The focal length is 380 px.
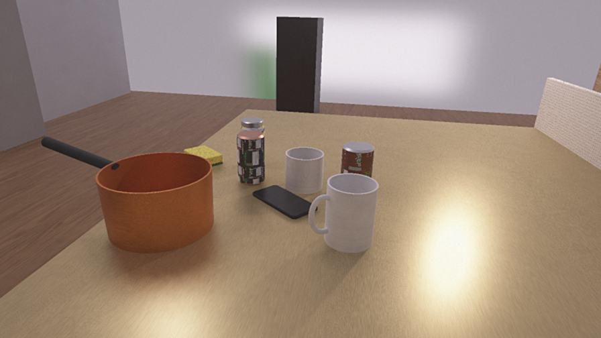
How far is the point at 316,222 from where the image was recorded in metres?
0.765

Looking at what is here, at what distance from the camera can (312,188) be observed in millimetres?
888

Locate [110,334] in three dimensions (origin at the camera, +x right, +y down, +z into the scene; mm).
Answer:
(-244, 212, 487)

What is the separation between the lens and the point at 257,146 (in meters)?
0.891

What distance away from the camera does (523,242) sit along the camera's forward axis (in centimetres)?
71.9

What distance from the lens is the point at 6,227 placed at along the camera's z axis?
206.7 centimetres

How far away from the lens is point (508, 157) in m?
1.171

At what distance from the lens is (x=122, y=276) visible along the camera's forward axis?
59.4 cm

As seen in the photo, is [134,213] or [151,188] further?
[151,188]

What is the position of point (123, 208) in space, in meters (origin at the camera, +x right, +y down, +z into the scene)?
(-0.290, 0.064, 0.621)

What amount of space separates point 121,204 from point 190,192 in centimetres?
11.0

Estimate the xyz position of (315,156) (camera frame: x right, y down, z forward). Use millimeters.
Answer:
(37, -31, 935)

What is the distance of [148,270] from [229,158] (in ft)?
1.711

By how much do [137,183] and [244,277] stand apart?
0.338 m

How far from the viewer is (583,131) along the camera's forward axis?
3.906 ft

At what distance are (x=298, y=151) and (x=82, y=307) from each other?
0.557 m

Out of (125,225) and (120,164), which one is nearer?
(125,225)

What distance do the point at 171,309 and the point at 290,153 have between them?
19.06 inches

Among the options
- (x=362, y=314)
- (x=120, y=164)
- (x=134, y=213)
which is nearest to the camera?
(x=362, y=314)

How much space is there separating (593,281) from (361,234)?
0.376 m

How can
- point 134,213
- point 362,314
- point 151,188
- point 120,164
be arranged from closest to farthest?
point 362,314 < point 134,213 < point 120,164 < point 151,188

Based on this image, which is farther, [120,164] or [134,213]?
[120,164]

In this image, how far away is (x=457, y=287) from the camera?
23.31 inches
